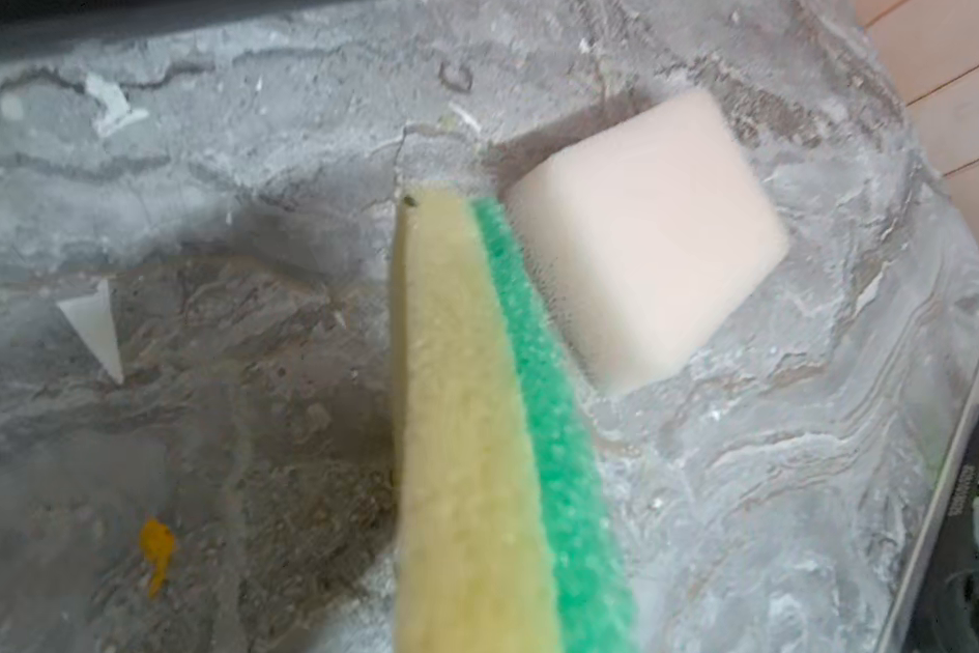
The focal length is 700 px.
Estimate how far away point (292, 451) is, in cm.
15.5
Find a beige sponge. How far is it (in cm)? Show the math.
Location: (652, 238)
Edges: (594, 136), (706, 340)
Size in pixels = √((706 - 594)² + (340 - 136)²) = 233 px
Actual size ≈ 7.0 cm
Distance = focal length × actual size / size in pixels = 700 × 7.0 / 233 = 21.0 cm
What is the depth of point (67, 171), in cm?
14.5
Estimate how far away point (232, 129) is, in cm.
17.1
